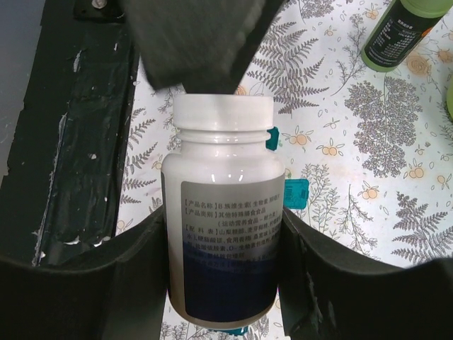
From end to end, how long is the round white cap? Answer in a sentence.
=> At full length, the round white cap measures close to 3.6 cm.
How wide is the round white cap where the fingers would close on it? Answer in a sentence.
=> Side to side, the width of the round white cap is about 1.2 cm.
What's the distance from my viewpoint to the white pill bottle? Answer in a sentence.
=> From the lens, the white pill bottle is about 9.3 cm away.
